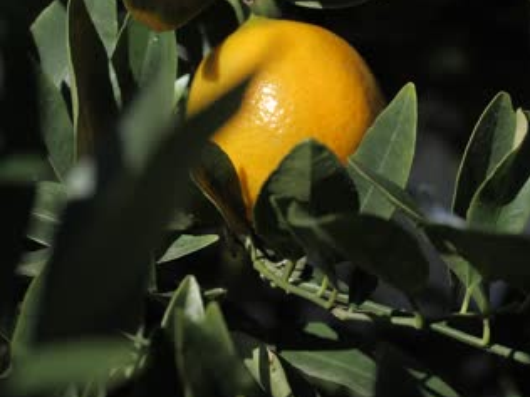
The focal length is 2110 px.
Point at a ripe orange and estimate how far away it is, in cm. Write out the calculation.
Location: (285, 94)
Opposite edges: (187, 109), (374, 81)
Apparent size = sqrt((374 - 187)**2 + (109 - 81)**2) = 189 px
Physical size ~ 6.2 cm
Distance from the camera = focal length * physical size / apparent size = 2110 * 6.2 / 189 = 69.2 cm
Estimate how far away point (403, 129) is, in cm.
65.0
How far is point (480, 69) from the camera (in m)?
1.048
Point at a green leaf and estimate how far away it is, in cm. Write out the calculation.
Location: (119, 235)
Opposite edges: (49, 339), (240, 87)
Apparent size = sqrt((240 - 49)**2 + (339 - 87)**2) = 316 px
Physical size ~ 6.8 cm
Distance from the camera = focal length * physical size / apparent size = 2110 * 6.8 / 316 = 45.4 cm
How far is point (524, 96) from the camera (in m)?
0.980
